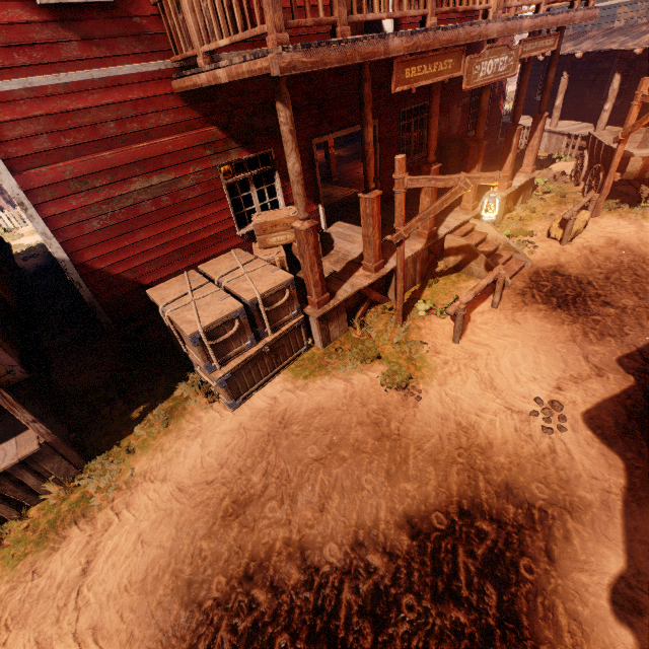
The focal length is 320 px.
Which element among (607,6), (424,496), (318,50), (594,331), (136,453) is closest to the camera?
(318,50)

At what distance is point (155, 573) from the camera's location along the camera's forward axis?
4.08 m

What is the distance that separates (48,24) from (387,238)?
22.7 feet

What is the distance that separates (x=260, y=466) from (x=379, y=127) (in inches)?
363

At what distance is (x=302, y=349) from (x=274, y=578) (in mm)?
3817

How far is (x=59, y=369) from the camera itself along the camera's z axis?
755cm

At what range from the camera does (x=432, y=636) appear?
331cm

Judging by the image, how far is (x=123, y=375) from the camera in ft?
23.1

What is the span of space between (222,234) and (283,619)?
22.2 feet

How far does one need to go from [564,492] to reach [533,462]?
446 mm

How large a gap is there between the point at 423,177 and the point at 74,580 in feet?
24.2

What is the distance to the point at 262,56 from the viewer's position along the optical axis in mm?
3824

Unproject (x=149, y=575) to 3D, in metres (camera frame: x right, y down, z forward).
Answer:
(-2.20, 3.15, 4.08)

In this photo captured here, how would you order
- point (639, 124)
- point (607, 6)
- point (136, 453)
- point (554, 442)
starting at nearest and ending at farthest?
point (554, 442) → point (136, 453) → point (639, 124) → point (607, 6)

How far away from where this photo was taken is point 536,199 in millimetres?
11273

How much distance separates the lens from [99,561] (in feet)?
14.0

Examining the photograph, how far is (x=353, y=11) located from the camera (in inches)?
162

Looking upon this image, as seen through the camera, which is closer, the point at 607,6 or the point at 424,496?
the point at 424,496

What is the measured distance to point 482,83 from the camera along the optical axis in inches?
244

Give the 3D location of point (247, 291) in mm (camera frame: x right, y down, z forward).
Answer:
(-1323, -570, 5609)

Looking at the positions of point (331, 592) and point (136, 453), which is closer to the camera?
point (331, 592)

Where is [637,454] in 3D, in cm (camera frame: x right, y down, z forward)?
(425, 177, 441)

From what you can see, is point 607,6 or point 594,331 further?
point 607,6
